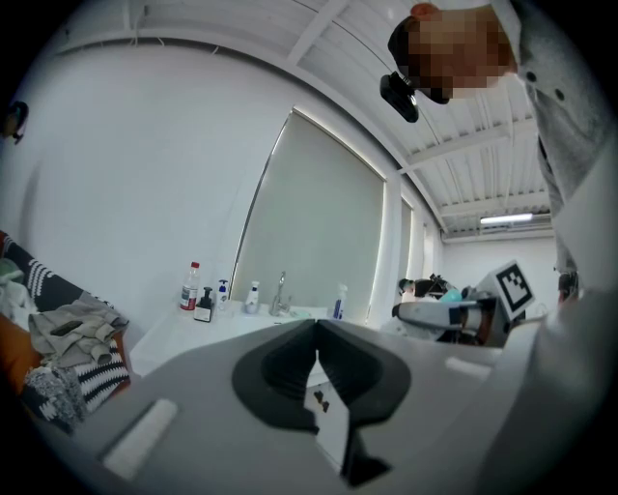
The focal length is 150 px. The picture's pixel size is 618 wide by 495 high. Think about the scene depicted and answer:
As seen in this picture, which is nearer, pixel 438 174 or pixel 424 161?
pixel 424 161

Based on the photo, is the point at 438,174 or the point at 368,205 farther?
the point at 438,174

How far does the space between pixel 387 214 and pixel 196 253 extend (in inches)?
79.12

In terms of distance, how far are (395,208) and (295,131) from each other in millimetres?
1479

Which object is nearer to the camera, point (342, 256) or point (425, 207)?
point (342, 256)

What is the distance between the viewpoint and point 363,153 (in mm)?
1507

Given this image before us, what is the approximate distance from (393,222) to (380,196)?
0.403 m

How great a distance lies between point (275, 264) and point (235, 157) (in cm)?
73.7

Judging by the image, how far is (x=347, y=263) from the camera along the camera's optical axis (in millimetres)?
1384

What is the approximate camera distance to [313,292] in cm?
116.3

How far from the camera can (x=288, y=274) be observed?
3.442 ft

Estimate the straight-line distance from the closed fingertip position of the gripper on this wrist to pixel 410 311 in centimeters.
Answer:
12.0

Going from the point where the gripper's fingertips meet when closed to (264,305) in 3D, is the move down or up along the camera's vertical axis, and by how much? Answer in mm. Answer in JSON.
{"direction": "down", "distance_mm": 271}

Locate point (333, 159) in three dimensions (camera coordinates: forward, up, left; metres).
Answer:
(1.338, 0.897, -0.227)

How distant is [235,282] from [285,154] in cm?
103.9

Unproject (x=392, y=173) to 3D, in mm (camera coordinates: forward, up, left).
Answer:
(1768, 1039, -1142)

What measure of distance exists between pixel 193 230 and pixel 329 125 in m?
1.534

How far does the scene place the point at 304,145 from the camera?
1.155 meters

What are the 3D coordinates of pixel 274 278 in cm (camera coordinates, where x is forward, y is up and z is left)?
(99.3, -22.2, 25.6)

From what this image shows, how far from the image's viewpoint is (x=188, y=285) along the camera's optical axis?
460 millimetres

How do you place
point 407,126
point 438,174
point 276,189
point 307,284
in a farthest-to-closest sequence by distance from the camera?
point 438,174, point 407,126, point 307,284, point 276,189

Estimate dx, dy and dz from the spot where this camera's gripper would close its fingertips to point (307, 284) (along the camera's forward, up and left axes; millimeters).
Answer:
(1023, -243, 37)

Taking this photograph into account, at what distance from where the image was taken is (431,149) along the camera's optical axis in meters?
1.397

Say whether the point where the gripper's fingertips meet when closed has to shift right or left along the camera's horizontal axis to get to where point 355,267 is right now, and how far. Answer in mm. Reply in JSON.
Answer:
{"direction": "right", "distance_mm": 452}

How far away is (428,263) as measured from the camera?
261.9 centimetres

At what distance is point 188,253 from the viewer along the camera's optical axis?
1.947ft

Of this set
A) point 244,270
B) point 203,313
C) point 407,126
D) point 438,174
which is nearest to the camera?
point 203,313
